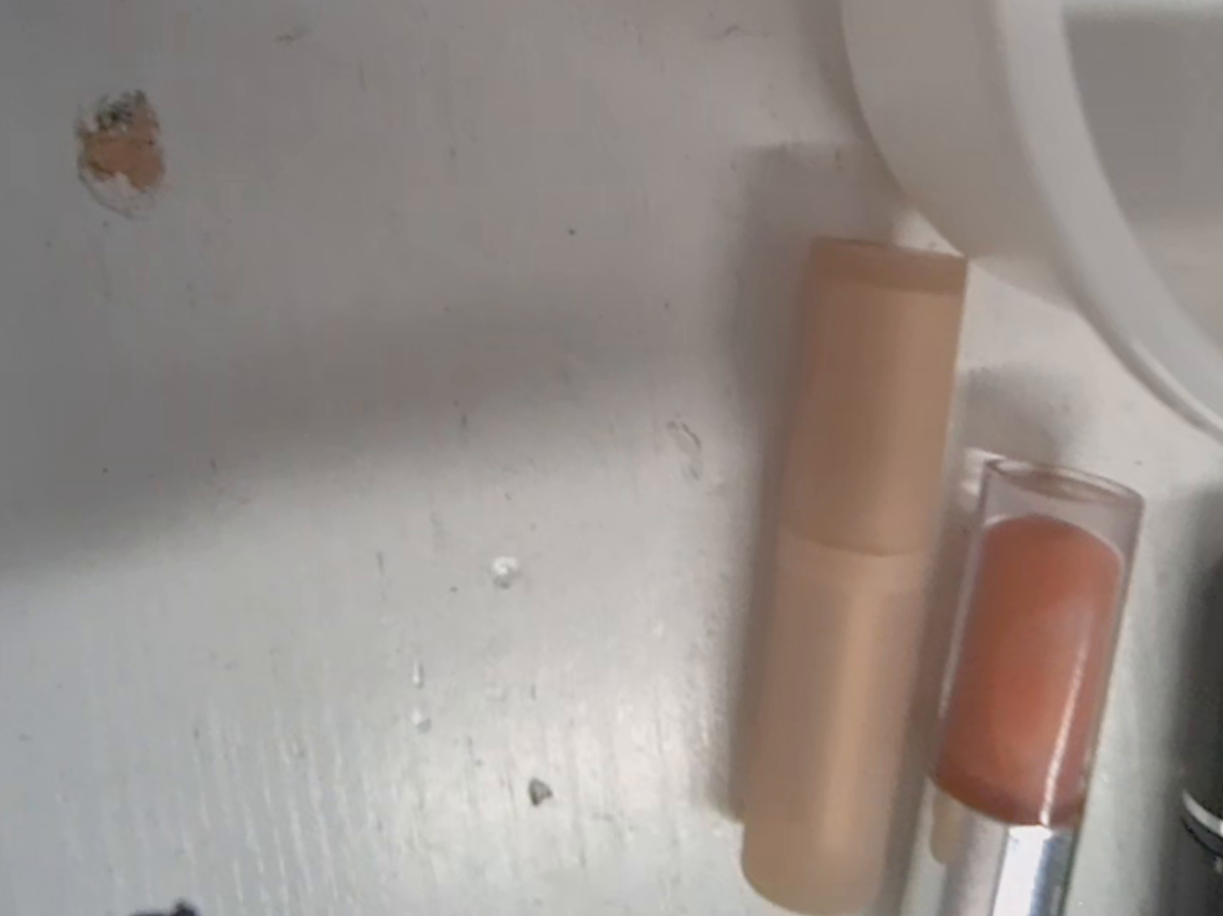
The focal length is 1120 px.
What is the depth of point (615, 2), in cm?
14.8
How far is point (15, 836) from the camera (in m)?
0.14
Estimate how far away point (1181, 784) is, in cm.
19.2
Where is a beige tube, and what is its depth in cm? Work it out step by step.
Pixel: (843, 576)
Opposite edges: (802, 912), (891, 248)
Apparent size = √((891 - 802)² + (912 - 248)²) = 670 px
Physical size ≈ 8.8 cm
Depth = focal length · physical size / apparent size = 1120 · 8.8 / 670 = 14.7 cm
